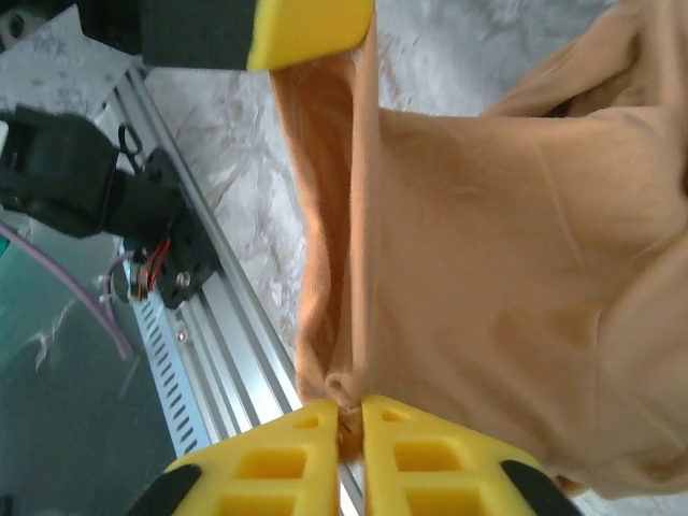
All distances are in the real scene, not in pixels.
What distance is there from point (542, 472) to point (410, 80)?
29.9 cm

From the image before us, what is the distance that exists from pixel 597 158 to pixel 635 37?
0.110 meters

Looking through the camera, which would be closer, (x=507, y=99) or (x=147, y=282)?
(x=507, y=99)

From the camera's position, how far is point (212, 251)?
0.381 metres

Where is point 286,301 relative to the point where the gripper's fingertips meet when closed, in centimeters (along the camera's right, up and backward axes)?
(-4.6, 0.3, -22.6)

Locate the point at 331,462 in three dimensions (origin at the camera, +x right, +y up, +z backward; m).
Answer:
(-0.002, -0.032, -0.065)

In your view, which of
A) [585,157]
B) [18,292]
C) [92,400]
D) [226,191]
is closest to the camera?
[585,157]

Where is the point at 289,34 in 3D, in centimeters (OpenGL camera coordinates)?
(-1.6, 6.3, -11.7)

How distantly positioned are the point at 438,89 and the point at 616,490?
0.251 meters

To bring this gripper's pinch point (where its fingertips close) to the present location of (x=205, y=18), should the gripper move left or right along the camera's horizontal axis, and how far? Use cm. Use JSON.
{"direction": "left", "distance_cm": 3.9}

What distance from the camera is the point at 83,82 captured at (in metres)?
0.585

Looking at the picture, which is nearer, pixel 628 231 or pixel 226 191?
pixel 628 231

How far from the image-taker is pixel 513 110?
0.766 feet

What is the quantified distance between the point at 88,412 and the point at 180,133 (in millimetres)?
311

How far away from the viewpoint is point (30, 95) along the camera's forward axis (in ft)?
1.843

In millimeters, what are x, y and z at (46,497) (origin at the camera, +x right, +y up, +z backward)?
(-304, -243, -423)

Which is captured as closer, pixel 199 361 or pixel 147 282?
pixel 199 361

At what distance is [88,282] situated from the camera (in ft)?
1.647

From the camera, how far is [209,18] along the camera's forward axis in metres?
0.113

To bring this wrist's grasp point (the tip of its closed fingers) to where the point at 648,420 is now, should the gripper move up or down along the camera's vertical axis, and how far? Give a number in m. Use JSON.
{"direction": "down", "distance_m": 0.018}

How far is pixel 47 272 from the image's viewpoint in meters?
0.563

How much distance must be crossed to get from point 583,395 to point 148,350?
14.76 inches

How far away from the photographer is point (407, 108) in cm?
30.4

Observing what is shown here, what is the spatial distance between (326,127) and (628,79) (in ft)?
0.570

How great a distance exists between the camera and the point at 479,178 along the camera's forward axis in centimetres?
15.6

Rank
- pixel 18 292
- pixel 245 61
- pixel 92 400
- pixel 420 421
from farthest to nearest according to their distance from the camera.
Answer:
pixel 18 292
pixel 92 400
pixel 245 61
pixel 420 421

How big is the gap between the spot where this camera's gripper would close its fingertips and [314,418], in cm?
1.5
